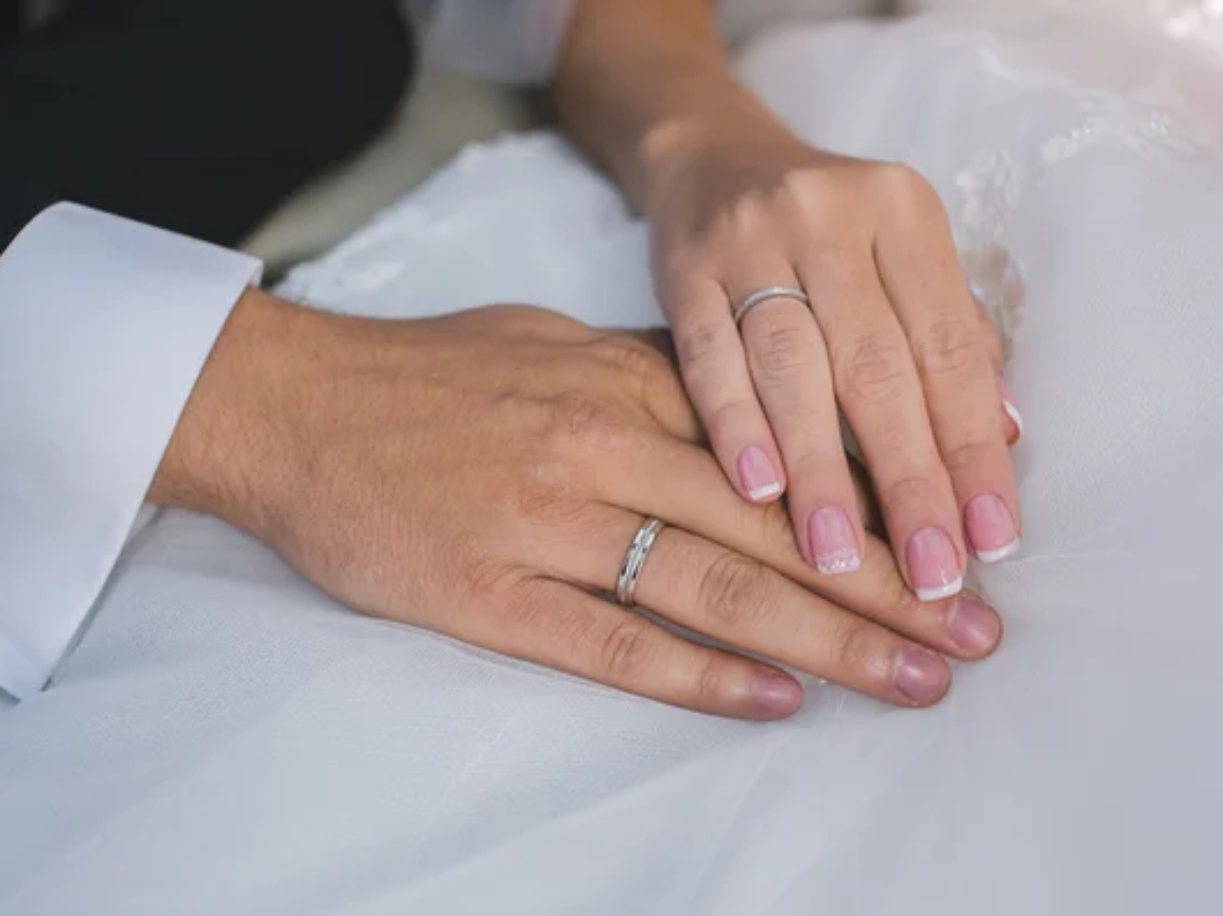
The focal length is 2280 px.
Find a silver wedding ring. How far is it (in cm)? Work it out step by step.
Position in the image: (636, 560)
Edges: (620, 602), (653, 519)
Apparent size = √((653 - 620)² + (602 - 519)²) = 89 px
Real size ≈ 2.1 cm
Depth = focal length · real size / apparent size = 2280 · 2.1 / 89 = 53.8 cm
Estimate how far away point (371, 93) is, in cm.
73.7
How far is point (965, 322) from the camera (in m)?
0.554
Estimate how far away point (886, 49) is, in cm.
64.2
